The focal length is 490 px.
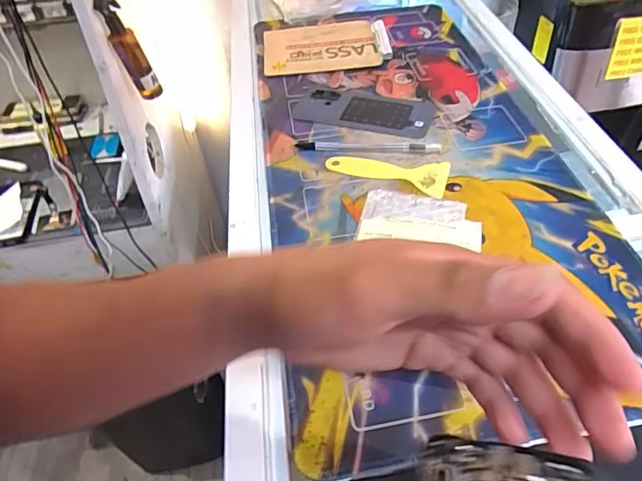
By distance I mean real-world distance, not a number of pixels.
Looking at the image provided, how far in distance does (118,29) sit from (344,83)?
0.383 metres

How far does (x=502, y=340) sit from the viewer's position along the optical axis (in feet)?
0.722

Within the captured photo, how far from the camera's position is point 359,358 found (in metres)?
0.240

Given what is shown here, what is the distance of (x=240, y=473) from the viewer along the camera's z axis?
30.7cm

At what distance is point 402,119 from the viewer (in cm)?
55.1

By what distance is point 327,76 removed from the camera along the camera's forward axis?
0.640m

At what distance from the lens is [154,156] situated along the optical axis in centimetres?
96.1

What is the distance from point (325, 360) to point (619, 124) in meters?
1.057

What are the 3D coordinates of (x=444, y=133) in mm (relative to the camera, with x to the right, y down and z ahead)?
(138, -119, 536)

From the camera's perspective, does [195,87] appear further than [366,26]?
Yes

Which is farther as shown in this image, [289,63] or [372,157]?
[289,63]

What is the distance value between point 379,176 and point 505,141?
14.4 centimetres

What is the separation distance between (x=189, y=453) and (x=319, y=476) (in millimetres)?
1169

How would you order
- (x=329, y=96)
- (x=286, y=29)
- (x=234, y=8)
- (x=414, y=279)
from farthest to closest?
(x=234, y=8) > (x=286, y=29) > (x=329, y=96) > (x=414, y=279)

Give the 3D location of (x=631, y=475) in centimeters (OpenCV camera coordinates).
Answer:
(18.2, 13.8, 27.6)

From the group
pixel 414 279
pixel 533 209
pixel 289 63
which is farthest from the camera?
pixel 289 63

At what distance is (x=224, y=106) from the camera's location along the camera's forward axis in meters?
1.278

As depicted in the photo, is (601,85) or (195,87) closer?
(601,85)

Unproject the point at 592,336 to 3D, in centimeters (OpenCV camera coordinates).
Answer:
(10.5, 3.7, 18.2)

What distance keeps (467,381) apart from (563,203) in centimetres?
27.3

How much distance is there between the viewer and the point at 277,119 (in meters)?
0.587

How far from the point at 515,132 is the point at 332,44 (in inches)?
11.95

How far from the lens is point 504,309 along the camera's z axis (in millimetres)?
150
